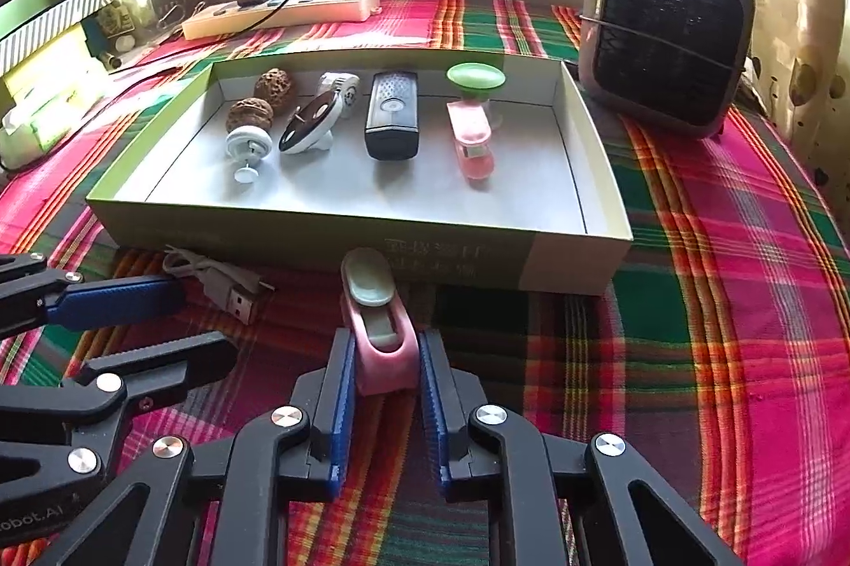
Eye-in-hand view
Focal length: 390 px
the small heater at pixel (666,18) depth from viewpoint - 0.16 m
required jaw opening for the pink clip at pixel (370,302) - 0.02 m
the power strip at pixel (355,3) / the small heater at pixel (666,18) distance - 0.30 m
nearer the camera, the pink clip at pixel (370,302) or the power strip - The pink clip
